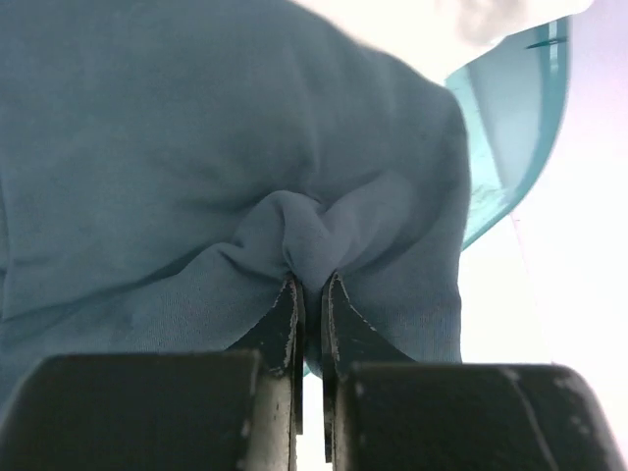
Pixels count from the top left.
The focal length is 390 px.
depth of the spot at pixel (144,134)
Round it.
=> 16 cm
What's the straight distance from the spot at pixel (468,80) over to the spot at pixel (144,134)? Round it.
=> 24 cm
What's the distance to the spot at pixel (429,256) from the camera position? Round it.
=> 17 cm
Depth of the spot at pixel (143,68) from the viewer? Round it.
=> 16 cm
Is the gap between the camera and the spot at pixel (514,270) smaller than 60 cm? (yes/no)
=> yes
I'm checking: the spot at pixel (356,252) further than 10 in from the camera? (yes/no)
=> no
